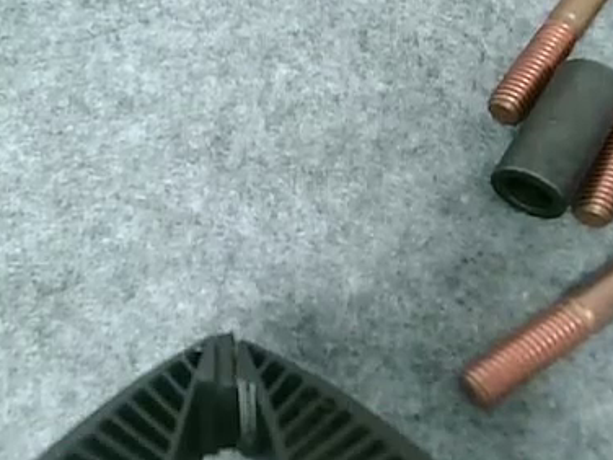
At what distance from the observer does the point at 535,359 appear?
0.153 meters

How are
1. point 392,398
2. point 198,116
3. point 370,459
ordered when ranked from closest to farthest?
point 370,459
point 392,398
point 198,116

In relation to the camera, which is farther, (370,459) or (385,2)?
(385,2)

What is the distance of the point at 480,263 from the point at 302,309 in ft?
0.138

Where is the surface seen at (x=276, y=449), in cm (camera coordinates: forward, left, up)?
(9.6, 0.4, -2.9)

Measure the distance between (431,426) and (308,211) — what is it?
0.055 m

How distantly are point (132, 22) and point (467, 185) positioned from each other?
9.5cm

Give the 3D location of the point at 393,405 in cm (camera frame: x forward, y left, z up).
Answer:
(15.8, -1.9, -3.7)

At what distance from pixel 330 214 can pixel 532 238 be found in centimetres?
4.7

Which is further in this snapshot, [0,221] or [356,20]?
[356,20]

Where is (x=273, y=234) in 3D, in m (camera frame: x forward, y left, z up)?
(0.171, 0.008, -0.001)

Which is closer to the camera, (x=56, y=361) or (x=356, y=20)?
(x=56, y=361)

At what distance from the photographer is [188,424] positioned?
0.341ft

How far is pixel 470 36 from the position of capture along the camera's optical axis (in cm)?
19.2

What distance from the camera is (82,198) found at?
172mm

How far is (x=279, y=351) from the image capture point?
0.161 meters

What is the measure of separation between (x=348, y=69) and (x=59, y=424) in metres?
0.108

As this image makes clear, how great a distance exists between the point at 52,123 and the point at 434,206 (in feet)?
0.311

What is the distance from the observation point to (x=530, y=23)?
0.636 ft

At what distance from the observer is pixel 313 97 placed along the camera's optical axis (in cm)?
18.4

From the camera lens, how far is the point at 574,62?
171 millimetres

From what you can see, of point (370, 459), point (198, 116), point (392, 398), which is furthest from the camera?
point (198, 116)

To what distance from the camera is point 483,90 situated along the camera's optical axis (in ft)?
0.611
